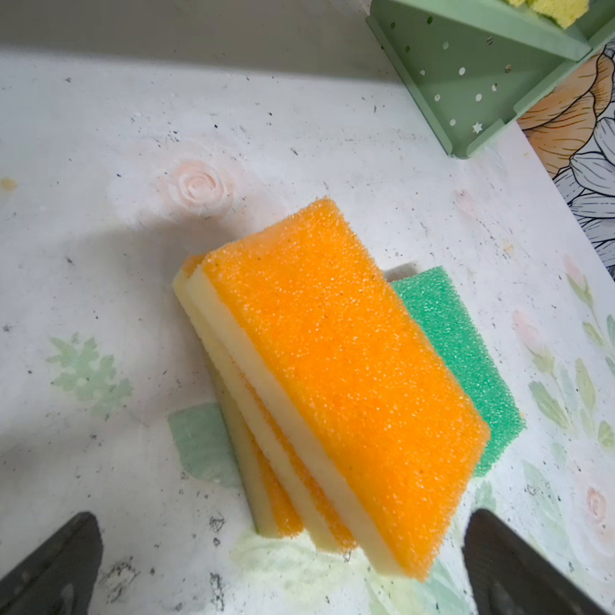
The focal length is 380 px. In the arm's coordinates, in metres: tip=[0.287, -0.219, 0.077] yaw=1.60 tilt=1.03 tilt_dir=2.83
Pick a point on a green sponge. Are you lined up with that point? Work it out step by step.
Green sponge: pixel (430, 297)
Going straight down, the gripper lands at: (198, 536)
Offset right in the picture ≈ 0.137 m
Offset up in the picture ≈ 0.127 m
Picture right, in the arm's axes = (cos(yaw), sin(yaw)) = (cos(1.60), sin(1.60)) = (-0.029, 1.000)
Picture up, in the arm's axes = (-sin(yaw), cos(yaw)) = (-1.000, -0.029)
Move = offset right × picture right + offset up × picture up = 0.137 × (-0.029, 1.000) + 0.127 × (-1.000, -0.029) = (-0.131, 0.133) m
Target = tip + move = (0.287, -0.219) + (-0.131, 0.133) = (0.156, -0.086) m
Distance to move = √((-0.131)² + 0.133²) = 0.187 m
Lined up (within 0.02 m)? 0.187 ≥ 0.02, so no
